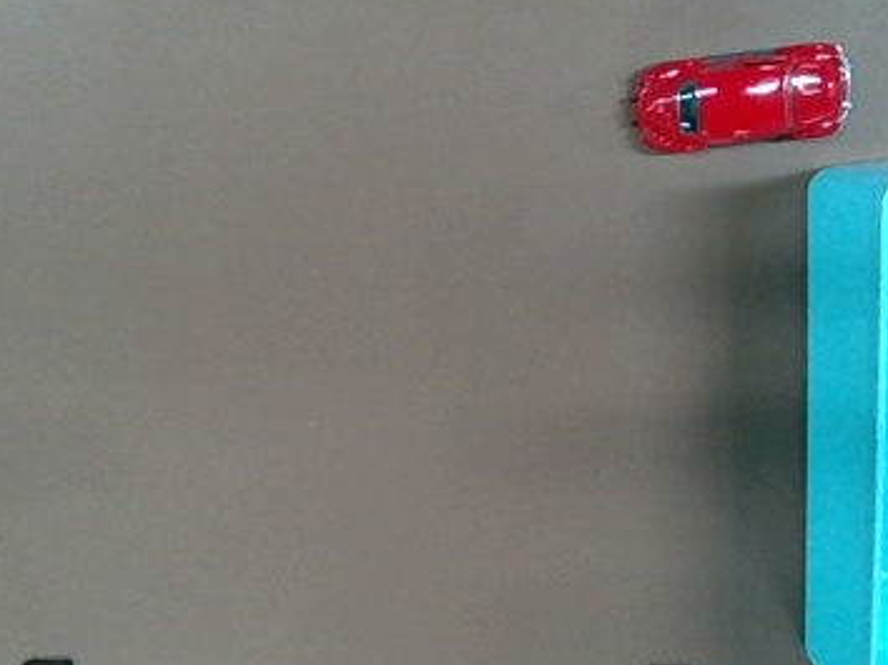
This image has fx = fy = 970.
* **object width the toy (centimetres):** 4.4
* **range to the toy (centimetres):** 48.3
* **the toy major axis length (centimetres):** 10.9
